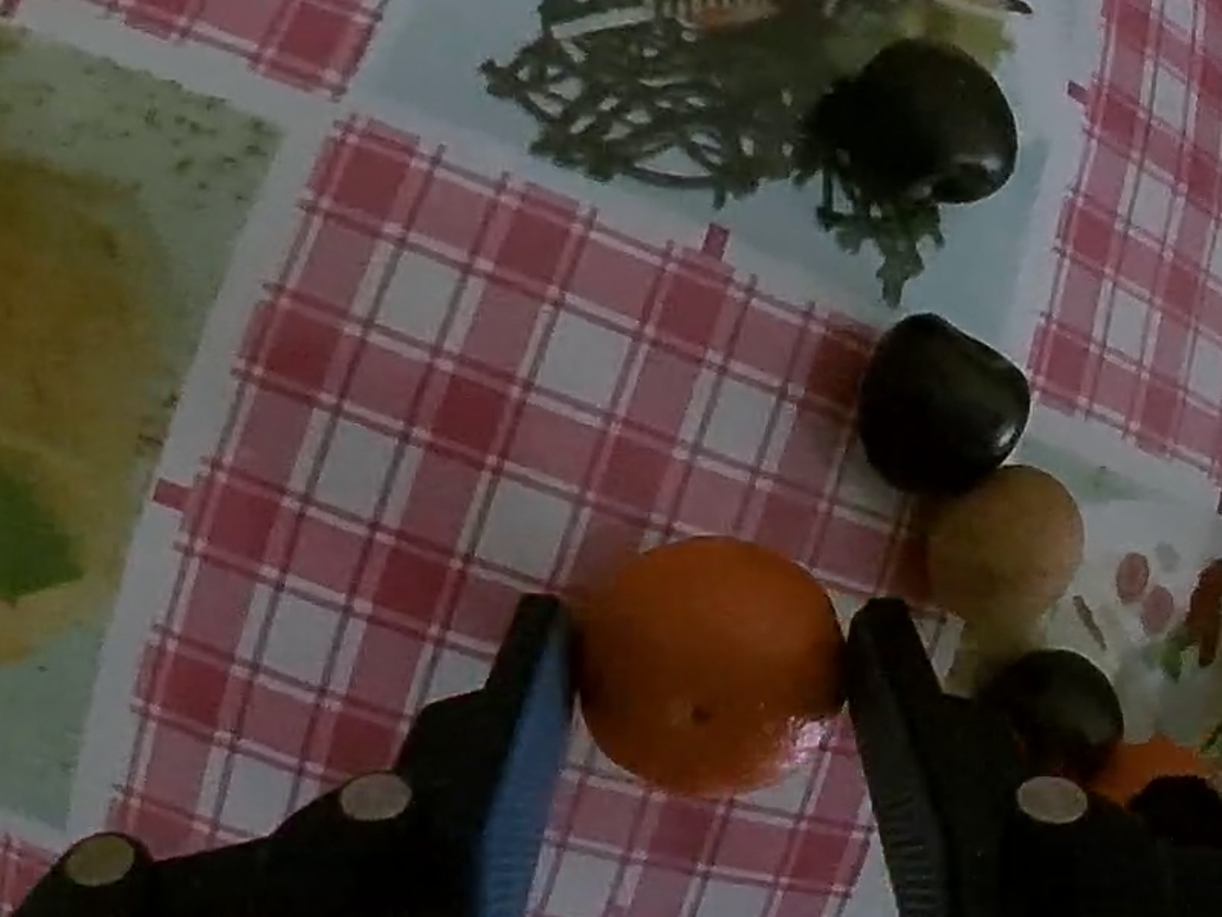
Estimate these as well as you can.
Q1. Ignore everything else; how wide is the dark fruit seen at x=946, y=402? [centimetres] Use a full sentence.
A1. Side to side, the width of the dark fruit seen at x=946, y=402 is about 2.6 cm.

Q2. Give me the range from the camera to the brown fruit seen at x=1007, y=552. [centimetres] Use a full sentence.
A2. The distance from the camera to the brown fruit seen at x=1007, y=552 is 13.4 cm.

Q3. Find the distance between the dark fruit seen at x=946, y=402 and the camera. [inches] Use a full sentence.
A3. The dark fruit seen at x=946, y=402 is at a depth of 5.3 in.

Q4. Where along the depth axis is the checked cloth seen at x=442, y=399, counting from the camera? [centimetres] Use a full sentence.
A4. From where the picture was taken, the checked cloth seen at x=442, y=399 is about 13.1 cm away.

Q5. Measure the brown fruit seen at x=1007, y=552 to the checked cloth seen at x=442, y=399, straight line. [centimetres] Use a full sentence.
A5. The estimated distance from the checked cloth seen at x=442, y=399 to the brown fruit seen at x=1007, y=552 is 8.6 cm.

